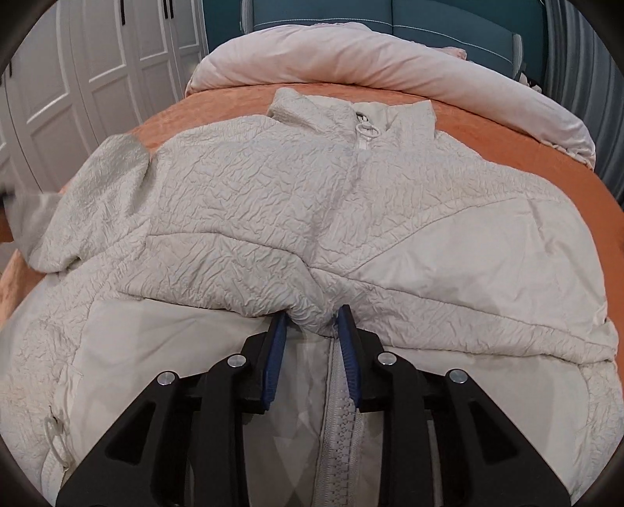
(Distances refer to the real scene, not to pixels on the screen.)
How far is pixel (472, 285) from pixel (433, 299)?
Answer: 2.6 cm.
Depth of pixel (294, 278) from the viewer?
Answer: 11.9 cm.
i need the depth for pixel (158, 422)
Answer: 4.3 cm.
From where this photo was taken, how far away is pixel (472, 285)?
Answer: 11.2 cm.
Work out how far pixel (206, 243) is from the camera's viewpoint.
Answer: 13.1 cm.
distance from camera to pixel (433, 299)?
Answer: 11.8 cm.
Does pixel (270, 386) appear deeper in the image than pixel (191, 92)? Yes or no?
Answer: No.
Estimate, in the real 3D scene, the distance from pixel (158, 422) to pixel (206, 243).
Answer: 10.4 cm.
